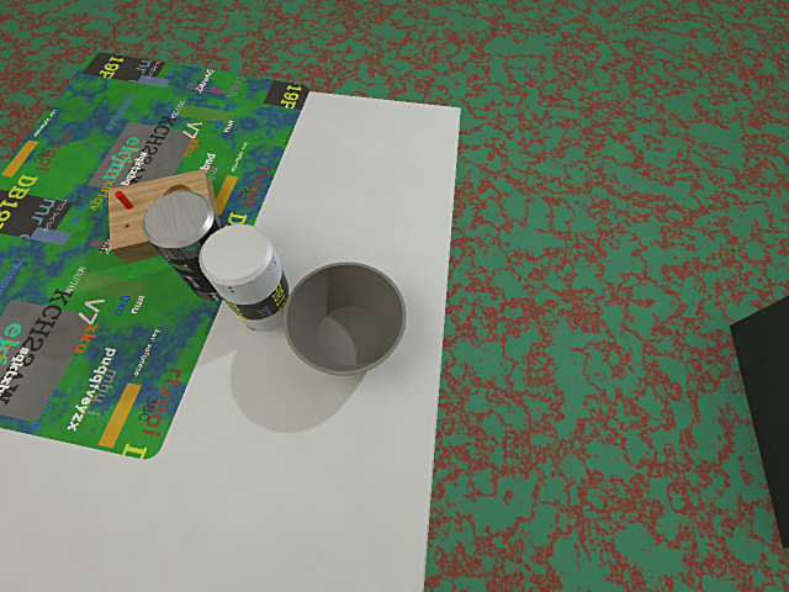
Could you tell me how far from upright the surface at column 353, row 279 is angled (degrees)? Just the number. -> 21
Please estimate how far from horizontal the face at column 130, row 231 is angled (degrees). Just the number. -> 1
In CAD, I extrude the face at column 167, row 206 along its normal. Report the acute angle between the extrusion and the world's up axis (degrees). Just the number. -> 0
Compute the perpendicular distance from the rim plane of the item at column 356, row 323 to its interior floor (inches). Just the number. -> 2.2
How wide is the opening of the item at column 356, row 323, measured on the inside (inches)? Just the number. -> 4.6
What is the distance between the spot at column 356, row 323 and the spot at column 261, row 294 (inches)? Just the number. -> 4.7
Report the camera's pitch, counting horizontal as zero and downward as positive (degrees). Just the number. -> 64
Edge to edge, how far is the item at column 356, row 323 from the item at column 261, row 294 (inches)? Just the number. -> 0.4
